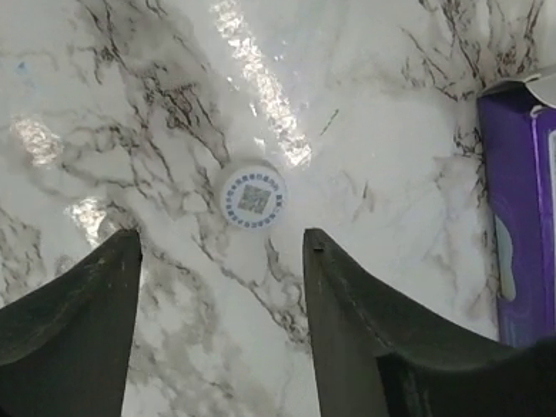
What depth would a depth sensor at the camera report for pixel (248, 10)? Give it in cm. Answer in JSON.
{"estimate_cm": 21.7}
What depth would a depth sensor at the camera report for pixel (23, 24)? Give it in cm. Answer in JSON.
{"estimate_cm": 20.1}
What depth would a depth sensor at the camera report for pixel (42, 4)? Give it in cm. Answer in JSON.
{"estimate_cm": 20.0}
